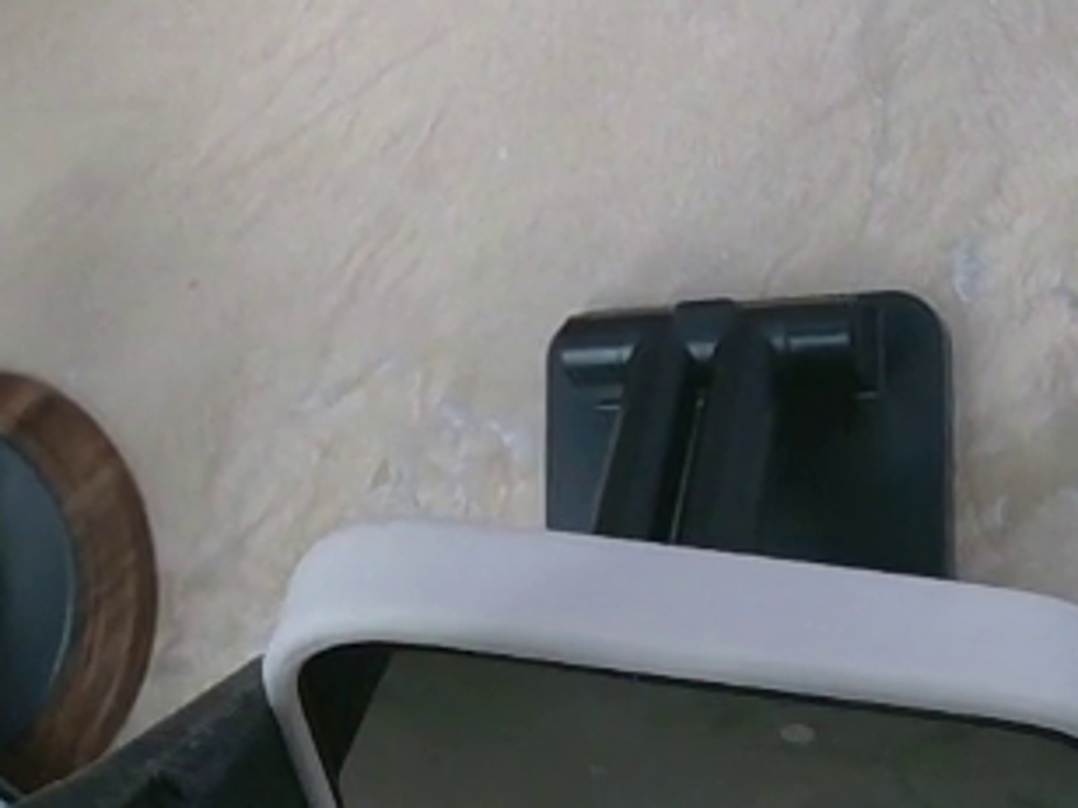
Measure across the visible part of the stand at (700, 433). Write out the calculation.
Actual span ≈ 7.0 cm
Edges: (547, 433), (953, 433)
Apparent span = 953 - 547 = 406 px
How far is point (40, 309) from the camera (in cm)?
30.9
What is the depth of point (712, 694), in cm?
11.9
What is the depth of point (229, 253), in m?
0.297
